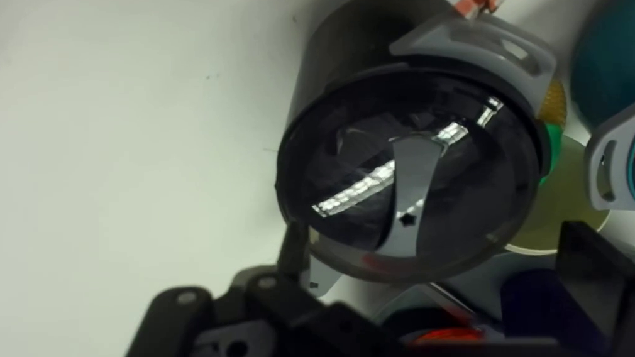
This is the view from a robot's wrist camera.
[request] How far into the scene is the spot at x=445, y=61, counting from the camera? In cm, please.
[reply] 16.0 cm or so.
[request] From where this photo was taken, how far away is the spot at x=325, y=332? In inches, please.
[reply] The spot at x=325, y=332 sits about 3.5 in away.
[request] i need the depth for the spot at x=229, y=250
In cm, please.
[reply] Maybe 36.5 cm.
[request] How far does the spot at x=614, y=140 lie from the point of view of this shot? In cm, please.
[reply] 19.0 cm, roughly.
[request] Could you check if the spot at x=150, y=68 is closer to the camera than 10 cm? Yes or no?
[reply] No.
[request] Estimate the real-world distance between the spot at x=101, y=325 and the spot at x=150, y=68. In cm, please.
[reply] Close to 27.5 cm.
